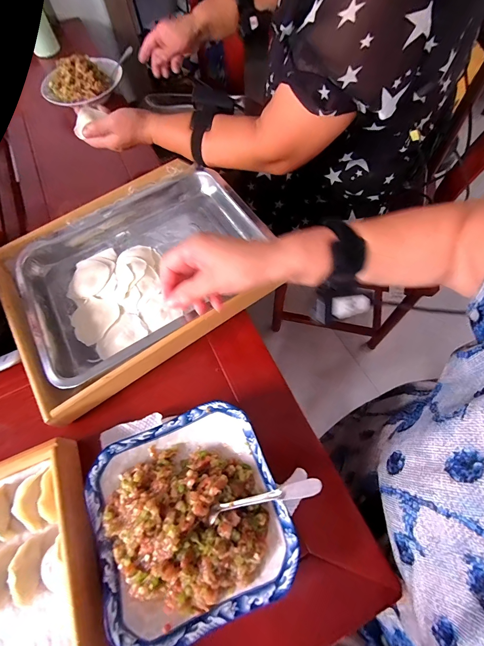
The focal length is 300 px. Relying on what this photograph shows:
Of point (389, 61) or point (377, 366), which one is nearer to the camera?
point (389, 61)

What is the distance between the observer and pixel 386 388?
1.061 meters

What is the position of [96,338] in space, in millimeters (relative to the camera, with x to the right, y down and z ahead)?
(-204, 21, 420)

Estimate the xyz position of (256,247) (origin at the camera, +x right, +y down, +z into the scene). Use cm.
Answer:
(1.4, -7.2, 28.6)

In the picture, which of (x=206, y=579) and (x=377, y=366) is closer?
(x=206, y=579)

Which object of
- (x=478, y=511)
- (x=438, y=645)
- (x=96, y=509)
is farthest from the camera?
(x=96, y=509)

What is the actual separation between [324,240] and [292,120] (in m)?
0.246

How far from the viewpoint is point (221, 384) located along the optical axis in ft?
1.274

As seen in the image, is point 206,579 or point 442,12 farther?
point 442,12

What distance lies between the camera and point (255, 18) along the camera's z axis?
24.49 inches

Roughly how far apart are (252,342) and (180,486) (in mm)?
188

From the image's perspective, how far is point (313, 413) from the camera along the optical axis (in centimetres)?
110.6

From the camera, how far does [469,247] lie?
27.6cm

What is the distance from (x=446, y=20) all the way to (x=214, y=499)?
58.6 centimetres

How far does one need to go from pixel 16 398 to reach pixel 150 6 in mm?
2138

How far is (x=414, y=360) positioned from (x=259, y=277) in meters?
0.961

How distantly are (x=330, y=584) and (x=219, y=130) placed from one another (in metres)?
0.598

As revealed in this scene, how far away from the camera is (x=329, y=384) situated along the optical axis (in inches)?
44.03

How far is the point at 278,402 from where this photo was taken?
369 millimetres

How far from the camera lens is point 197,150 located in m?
0.506

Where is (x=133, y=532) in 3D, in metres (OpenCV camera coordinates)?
(-0.102, 0.198, 0.283)

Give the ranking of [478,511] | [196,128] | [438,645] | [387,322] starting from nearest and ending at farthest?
1. [478,511]
2. [438,645]
3. [196,128]
4. [387,322]

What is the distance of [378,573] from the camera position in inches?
11.64
